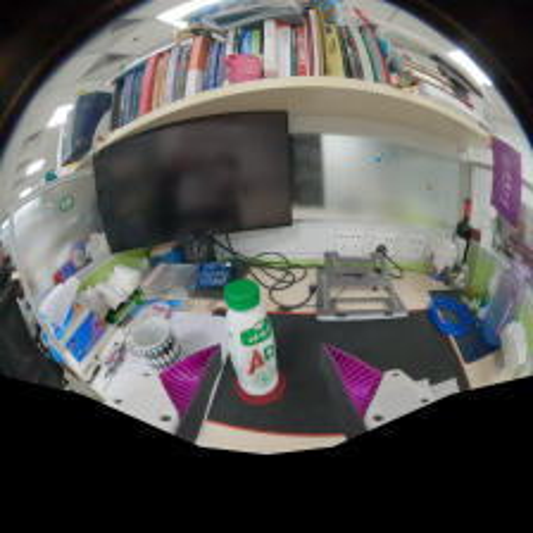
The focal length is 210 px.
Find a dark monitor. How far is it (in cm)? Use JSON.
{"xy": [217, 174], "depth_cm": 48.1}
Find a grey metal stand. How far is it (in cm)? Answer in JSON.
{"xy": [331, 279], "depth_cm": 51.8}
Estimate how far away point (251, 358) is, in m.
0.239
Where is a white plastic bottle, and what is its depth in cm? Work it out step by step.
Pixel: (251, 336)
Edge pixels: (230, 339), (273, 334)
Span in the image = √((273 − 230)² + (339 − 334)²) = 43 px
Actual span ≈ 5.1 cm
Depth = focal length × actual span / span in the image = 210 × 5.1 / 43 = 24.9 cm
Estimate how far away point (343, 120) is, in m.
0.455
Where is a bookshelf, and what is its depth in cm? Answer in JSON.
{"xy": [310, 96], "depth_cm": 30.5}
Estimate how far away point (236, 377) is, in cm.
33.3
